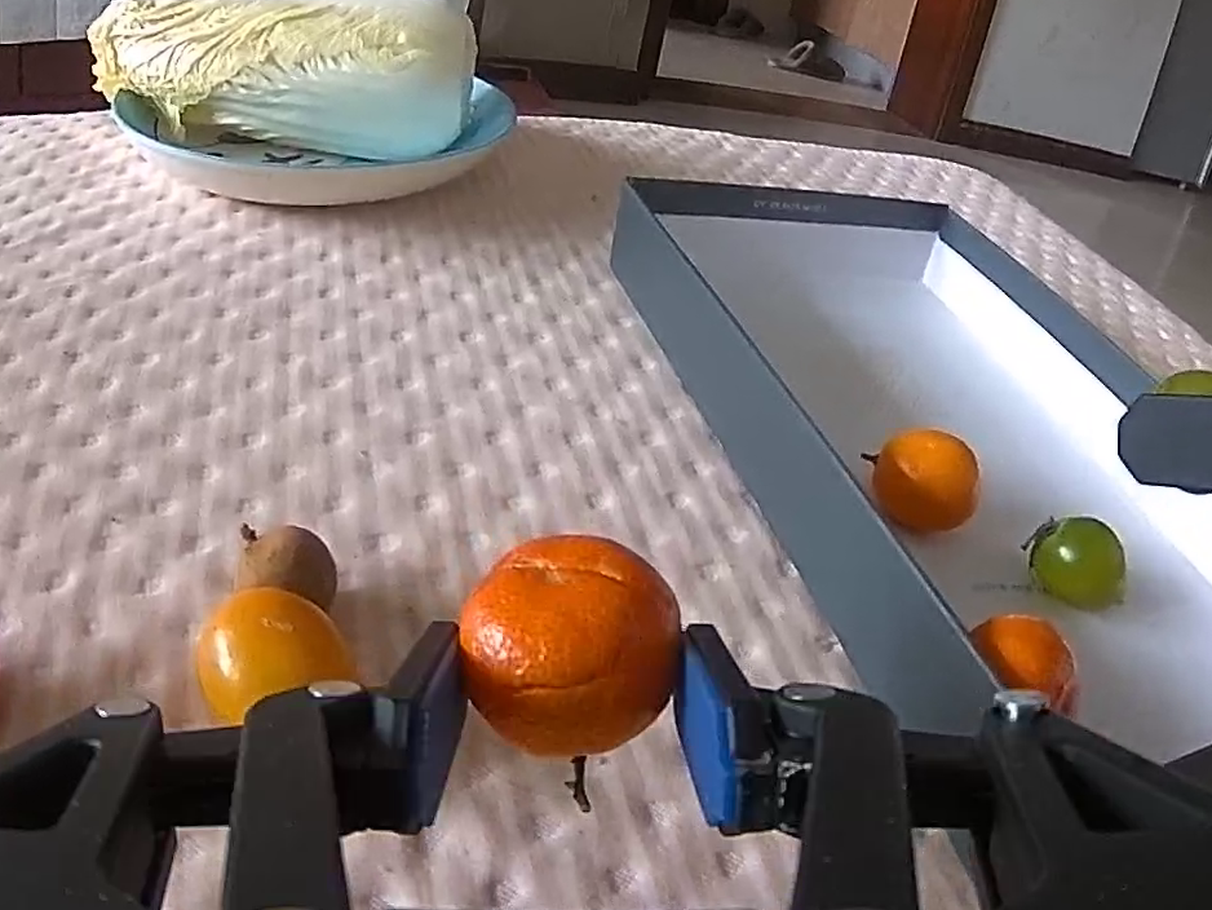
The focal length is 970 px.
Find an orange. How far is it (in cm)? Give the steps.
Location: (923, 477)
Endpoints: (923, 428), (923, 531)
Size in pixels = 531 - 428 = 103 px
Real size ~ 3.2 cm
Distance = focal length * real size / size in pixels = 970 * 3.2 / 103 = 30.1 cm
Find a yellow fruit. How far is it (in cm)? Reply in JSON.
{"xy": [269, 640], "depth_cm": 18.6}
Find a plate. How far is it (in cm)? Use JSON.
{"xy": [269, 173], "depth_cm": 38.4}
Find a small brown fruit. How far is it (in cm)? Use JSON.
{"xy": [284, 559], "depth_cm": 21.4}
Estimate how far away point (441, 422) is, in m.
0.30
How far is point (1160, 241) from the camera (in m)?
2.46
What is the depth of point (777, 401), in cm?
27.5
